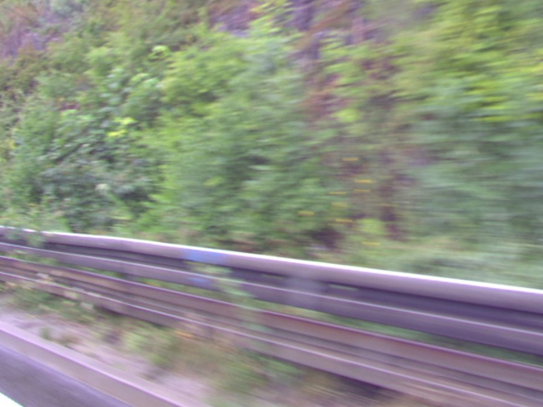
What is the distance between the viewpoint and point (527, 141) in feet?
18.0

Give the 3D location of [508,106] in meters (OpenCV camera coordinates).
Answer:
(1.95, -0.78, 4.81)

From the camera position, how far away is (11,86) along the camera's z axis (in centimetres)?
1799

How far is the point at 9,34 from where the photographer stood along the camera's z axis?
19.5m

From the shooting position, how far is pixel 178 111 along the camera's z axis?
10.2 meters

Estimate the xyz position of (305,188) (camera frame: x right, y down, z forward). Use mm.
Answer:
(396, -163, 6884)

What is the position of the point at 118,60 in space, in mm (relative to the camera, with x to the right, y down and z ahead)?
(-2954, -2736, 12402)

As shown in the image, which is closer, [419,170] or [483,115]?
[483,115]

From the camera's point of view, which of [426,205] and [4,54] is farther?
[4,54]

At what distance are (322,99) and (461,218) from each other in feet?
12.9

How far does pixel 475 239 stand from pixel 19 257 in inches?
232

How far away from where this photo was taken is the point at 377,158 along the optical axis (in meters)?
6.91

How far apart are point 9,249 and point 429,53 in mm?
5316

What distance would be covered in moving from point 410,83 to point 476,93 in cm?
213

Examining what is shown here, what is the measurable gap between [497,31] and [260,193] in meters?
3.08

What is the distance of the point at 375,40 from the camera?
8.94 metres

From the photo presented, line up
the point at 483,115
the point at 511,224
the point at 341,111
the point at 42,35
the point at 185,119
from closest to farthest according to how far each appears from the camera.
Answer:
the point at 511,224
the point at 483,115
the point at 341,111
the point at 185,119
the point at 42,35

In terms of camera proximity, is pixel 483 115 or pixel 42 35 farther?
pixel 42 35

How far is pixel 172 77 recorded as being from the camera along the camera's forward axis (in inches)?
447

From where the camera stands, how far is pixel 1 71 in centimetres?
1768

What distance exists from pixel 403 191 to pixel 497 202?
148cm

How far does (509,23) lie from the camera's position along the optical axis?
5799mm

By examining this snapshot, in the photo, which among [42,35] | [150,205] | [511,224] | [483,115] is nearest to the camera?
[511,224]
